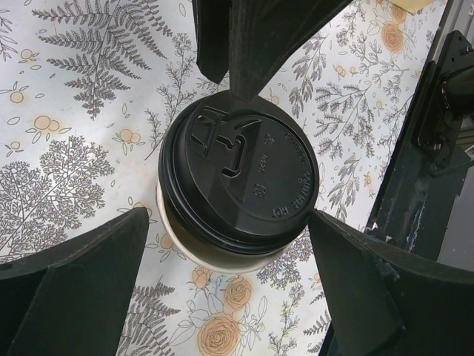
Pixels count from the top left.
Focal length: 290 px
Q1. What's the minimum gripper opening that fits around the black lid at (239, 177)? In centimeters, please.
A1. Approx. 8.1 centimeters.

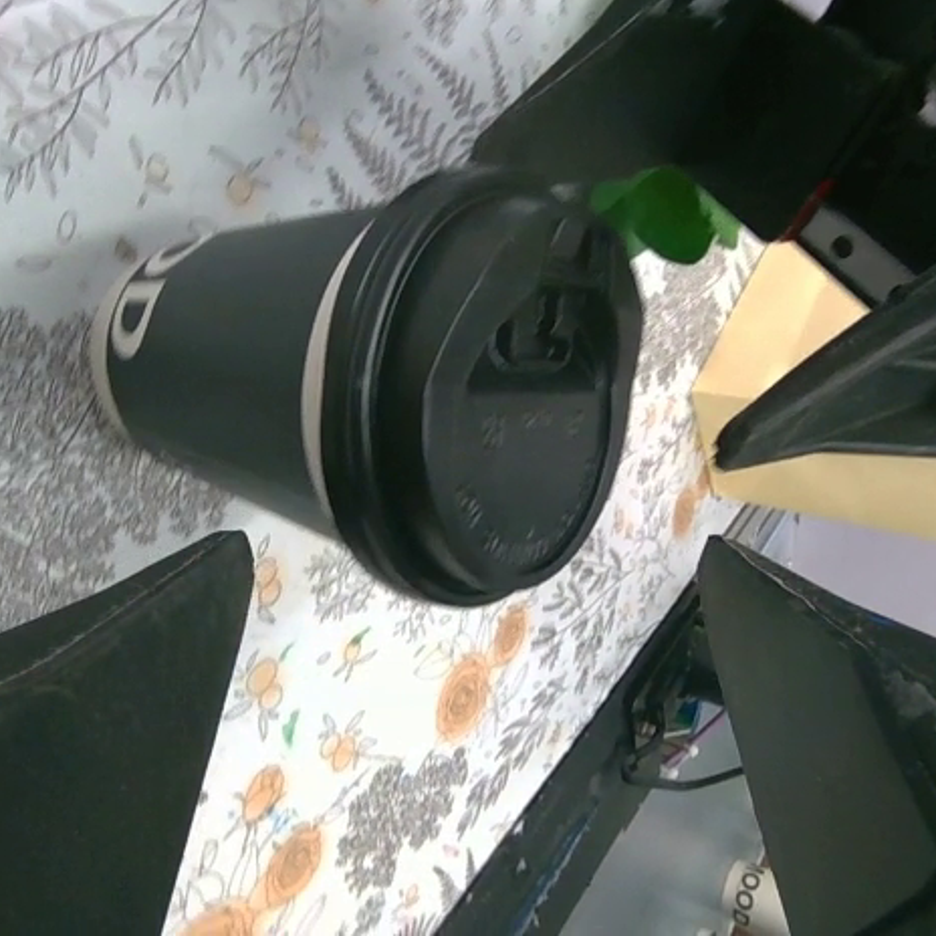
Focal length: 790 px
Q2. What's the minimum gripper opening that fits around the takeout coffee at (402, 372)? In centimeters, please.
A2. Approx. 7.4 centimeters.

